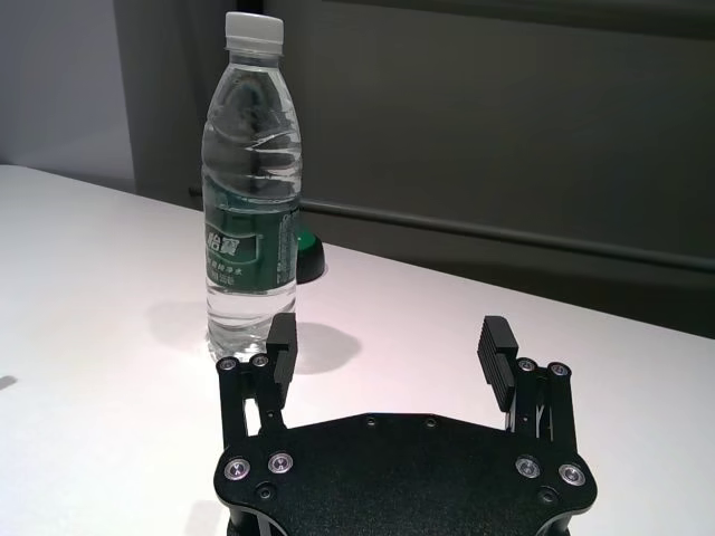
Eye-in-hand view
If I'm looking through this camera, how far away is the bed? bed not found
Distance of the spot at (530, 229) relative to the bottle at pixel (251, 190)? 78.4 cm
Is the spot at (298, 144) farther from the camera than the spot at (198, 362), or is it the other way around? the spot at (198, 362)
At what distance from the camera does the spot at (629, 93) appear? 77.5 cm
